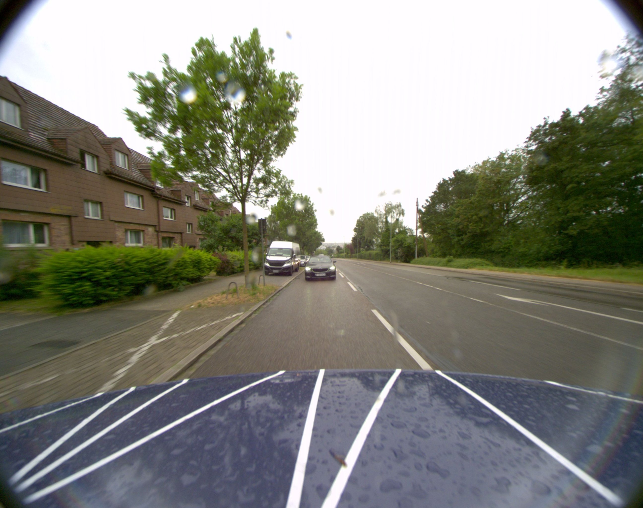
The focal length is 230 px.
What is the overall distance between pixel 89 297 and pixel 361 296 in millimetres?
8032

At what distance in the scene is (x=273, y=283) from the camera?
12723 millimetres

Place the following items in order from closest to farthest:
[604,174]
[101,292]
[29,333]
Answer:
[29,333]
[101,292]
[604,174]

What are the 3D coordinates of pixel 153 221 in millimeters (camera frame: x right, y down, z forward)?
(-13546, -2799, 18114)

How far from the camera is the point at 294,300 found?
324 inches

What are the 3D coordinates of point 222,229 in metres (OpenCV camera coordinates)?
(-8.91, -2.39, 20.13)

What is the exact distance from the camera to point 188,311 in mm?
6452

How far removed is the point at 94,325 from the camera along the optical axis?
510 cm

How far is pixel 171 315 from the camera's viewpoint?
610cm

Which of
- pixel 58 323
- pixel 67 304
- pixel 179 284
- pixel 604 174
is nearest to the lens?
pixel 58 323

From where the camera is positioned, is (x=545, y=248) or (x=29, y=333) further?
(x=545, y=248)

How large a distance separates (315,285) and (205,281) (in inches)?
242

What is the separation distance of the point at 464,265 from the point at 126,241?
91.5 feet

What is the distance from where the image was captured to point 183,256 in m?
10.0

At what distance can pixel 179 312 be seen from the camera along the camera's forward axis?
6348 millimetres

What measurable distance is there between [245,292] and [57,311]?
485cm

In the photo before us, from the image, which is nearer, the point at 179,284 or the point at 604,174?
the point at 179,284

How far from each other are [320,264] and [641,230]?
89.6ft

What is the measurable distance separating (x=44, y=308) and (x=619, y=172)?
3157cm

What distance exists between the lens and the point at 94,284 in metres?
5.95

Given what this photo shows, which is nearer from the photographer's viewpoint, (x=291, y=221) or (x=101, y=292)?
(x=101, y=292)

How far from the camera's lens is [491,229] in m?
24.5

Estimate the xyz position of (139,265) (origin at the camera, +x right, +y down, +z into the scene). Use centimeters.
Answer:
(-596, 28, 733)
